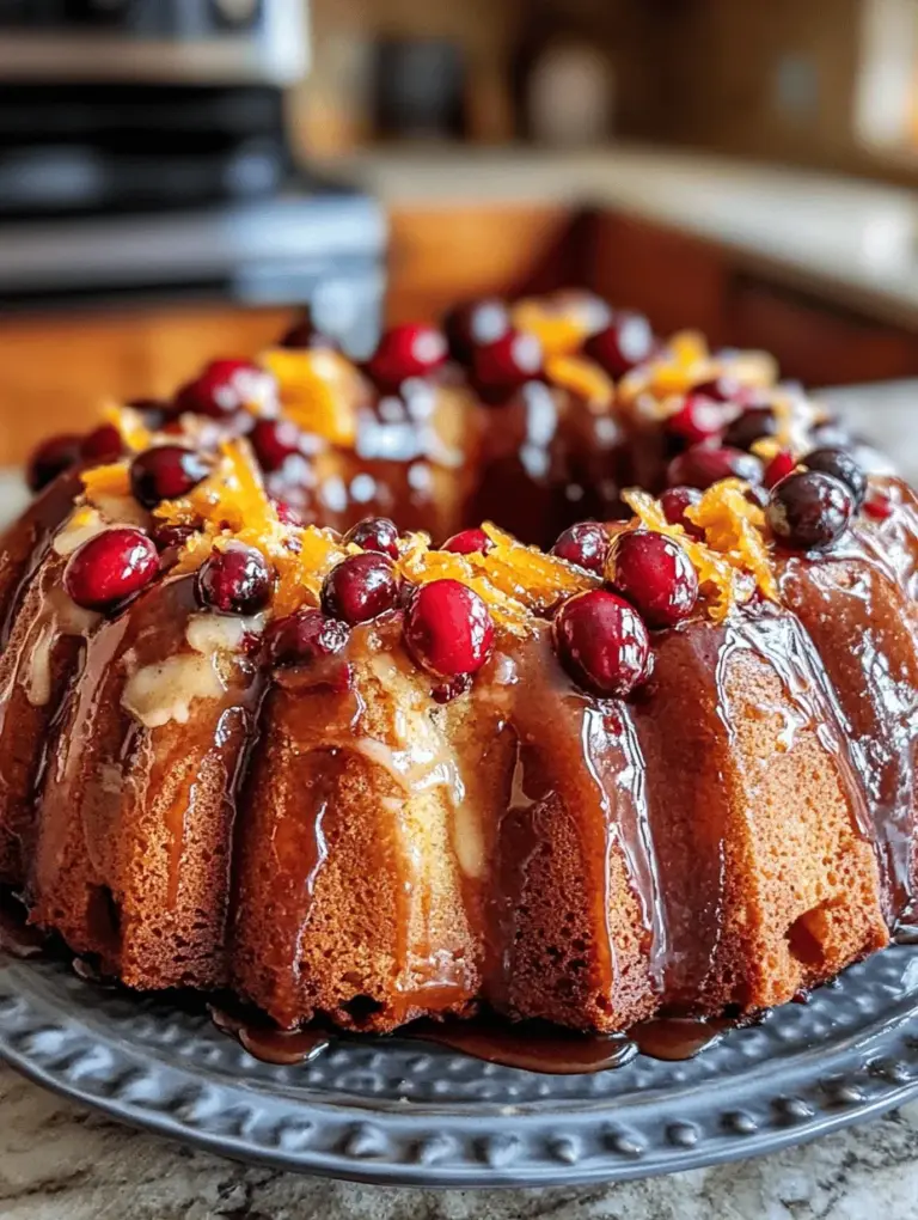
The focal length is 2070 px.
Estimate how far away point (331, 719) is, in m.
0.36
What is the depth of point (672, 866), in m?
0.37
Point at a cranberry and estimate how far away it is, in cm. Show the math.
Pixel: (603, 644)
Edge pixels: (573, 597), (631, 689)
Size in pixels = √((631 - 573)² + (689 - 597)²) = 109 px
Real size ≈ 1.9 cm
Distance = focal length × real size / size in pixels = 2070 × 1.9 / 109 = 36.1 cm
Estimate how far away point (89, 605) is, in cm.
38.3
